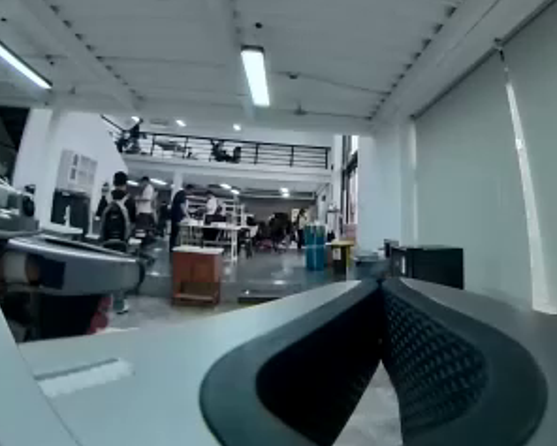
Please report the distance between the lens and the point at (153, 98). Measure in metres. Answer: Around 4.21 meters
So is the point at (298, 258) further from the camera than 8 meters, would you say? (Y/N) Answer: N
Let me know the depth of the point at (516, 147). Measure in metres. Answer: Around 1.41 meters
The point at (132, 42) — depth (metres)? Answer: Around 2.75 meters
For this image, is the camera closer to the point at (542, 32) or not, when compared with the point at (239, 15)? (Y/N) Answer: Y
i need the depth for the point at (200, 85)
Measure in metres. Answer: Around 3.63 meters
